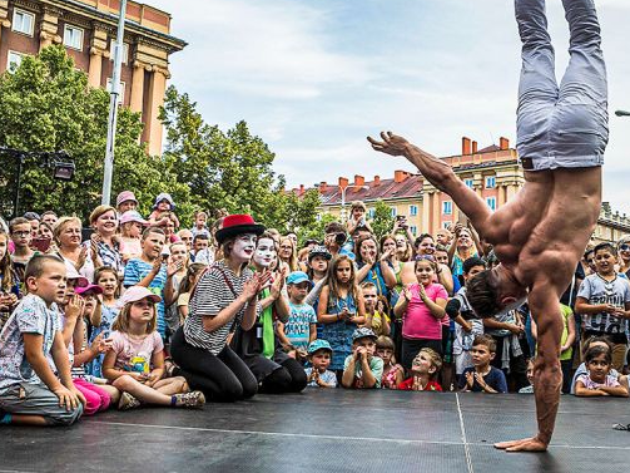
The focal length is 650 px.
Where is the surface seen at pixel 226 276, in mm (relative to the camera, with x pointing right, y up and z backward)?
(-751, -339, -5539)

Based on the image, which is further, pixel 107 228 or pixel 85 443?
pixel 107 228

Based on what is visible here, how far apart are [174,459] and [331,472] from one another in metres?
0.82

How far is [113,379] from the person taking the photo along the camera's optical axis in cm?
528

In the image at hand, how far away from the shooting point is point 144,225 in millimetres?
8006

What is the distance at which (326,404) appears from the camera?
5509mm

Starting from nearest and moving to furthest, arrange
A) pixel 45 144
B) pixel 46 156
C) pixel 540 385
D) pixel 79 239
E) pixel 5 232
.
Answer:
pixel 540 385, pixel 5 232, pixel 79 239, pixel 46 156, pixel 45 144

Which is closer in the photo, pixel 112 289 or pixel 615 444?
pixel 615 444

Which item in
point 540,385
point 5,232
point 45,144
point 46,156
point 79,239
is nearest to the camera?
point 540,385

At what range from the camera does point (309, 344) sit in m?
6.96

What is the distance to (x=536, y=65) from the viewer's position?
4.28 meters

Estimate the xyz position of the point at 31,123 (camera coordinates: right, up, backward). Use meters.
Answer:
(-10.07, 4.01, -23.34)

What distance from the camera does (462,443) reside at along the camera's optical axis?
12.9 feet

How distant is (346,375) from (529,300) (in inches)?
133

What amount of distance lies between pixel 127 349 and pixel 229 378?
879mm

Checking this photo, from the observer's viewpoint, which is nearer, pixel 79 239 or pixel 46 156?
pixel 79 239

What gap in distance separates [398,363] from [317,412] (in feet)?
8.75

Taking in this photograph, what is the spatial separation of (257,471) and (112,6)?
3898 cm

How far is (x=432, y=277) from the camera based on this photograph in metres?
7.33

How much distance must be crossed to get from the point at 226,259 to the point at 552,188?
2.93m

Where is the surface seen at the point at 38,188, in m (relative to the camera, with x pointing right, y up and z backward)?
(-9.67, 1.66, -22.93)

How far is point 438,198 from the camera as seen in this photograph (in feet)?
203

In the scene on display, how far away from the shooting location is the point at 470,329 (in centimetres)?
688
